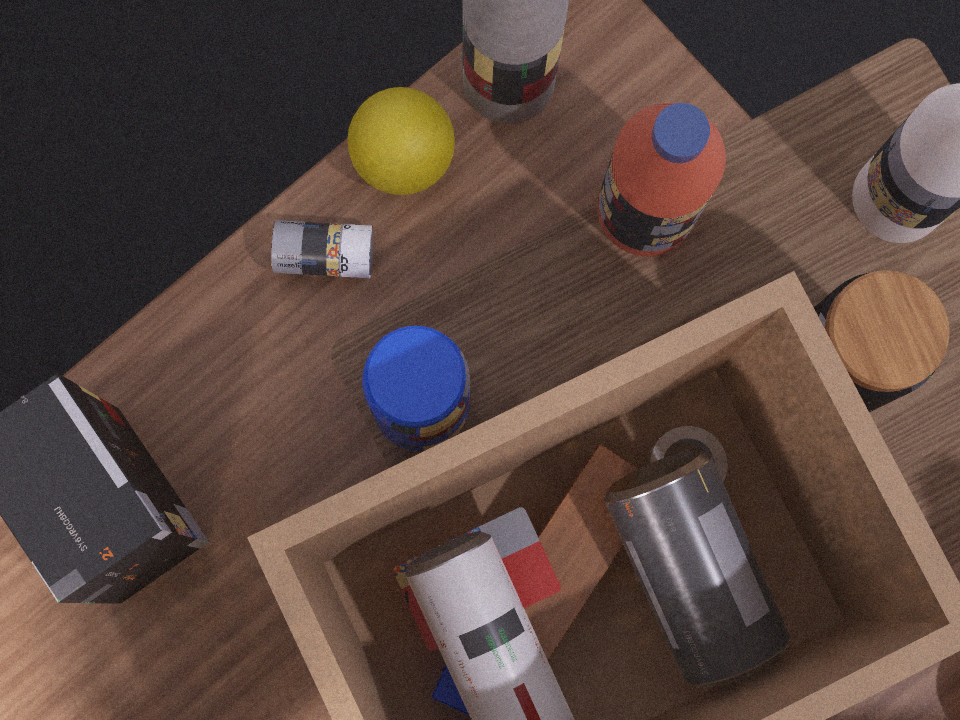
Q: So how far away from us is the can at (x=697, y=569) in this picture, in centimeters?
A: The depth is 88.8 cm.
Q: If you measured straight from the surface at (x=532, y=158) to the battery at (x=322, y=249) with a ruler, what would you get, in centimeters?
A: About 15.1 cm.
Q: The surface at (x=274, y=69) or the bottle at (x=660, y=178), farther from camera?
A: The surface at (x=274, y=69) is deeper.
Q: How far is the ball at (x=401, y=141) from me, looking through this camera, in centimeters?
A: I'd say 97.1 cm.
